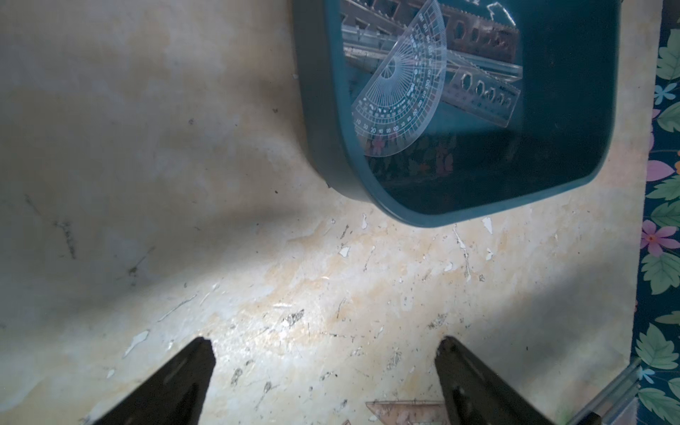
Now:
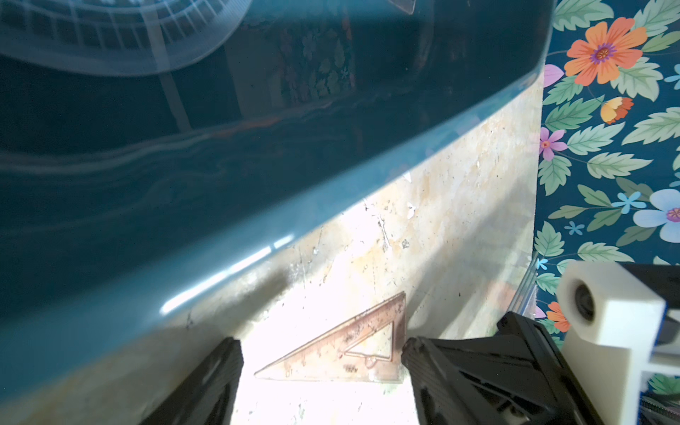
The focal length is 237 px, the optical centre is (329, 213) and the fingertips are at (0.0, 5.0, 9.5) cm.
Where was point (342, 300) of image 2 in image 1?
[433, 296]
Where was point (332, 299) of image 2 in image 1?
[427, 292]
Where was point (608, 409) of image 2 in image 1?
out of view
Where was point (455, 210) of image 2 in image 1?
[528, 268]
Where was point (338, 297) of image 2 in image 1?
[431, 293]
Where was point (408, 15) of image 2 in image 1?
[502, 128]
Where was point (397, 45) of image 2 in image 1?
[491, 151]
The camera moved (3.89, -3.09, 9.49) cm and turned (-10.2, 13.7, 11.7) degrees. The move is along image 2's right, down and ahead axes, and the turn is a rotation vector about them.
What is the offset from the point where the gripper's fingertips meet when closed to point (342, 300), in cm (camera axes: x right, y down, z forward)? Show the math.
Same point in image 1: (433, 296)
Lens distortion: small
With the camera's turn undone = (433, 296) rotated by (10.2, -13.7, -11.7) degrees = (377, 232)
Disparity in y = 232 - 300 = -68 px
Pixels from centre = 232 - 213 = 19 px
Depth = (focal length * move down - pixels from centre * move ahead) / disparity = (237 * (-3.09) - 19 * 9.49) / (-68) = (-732.33 - 180.31) / (-68) = -912.64 / (-68) = 13.4 cm
Right of the camera ≈ 0.8 cm
Down from the camera ≈ 4.6 cm
From the fingertips = (right, down, depth) - fingertips = (0.8, 4.6, 13.4) - (0.0, 5.0, 9.5) = (0.8, -0.4, 3.9) cm
Would the fingertips close on that exact spot? no
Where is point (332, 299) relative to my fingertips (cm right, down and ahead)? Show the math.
Same point in image 1: (427, 292)
Lens distortion: small
With the camera's turn undone = (427, 292) rotated by (10.2, -13.7, -11.7) degrees = (372, 230)
Disparity in y = 230 - 299 = -69 px
Pixels from centre = 230 - 213 = 17 px
Depth = (focal length * move down - pixels from centre * move ahead) / disparity = (237 * (-3.09) - 17 * 9.49) / (-69) = (-732.33 - 161.33) / (-69) = -893.66 / (-69) = 13.0 cm
Right of the camera ≈ 0.2 cm
Down from the camera ≈ 4.4 cm
From the fingertips = (right, down, depth) - fingertips = (0.2, 4.4, 13.0) - (0.0, 5.0, 9.5) = (0.2, -0.6, 3.5) cm
Would the fingertips close on that exact spot? no
